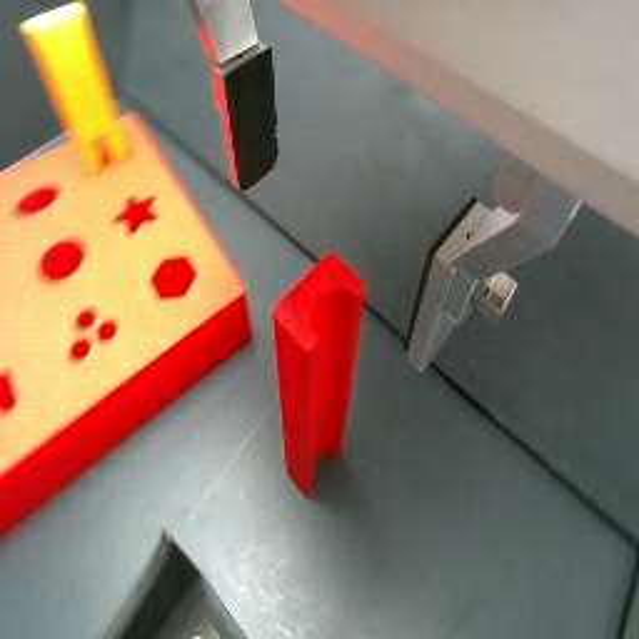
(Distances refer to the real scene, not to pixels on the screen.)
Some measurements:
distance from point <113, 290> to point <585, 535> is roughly 15 inches
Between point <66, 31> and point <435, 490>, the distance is 15 inches.
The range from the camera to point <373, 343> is 13 inches.
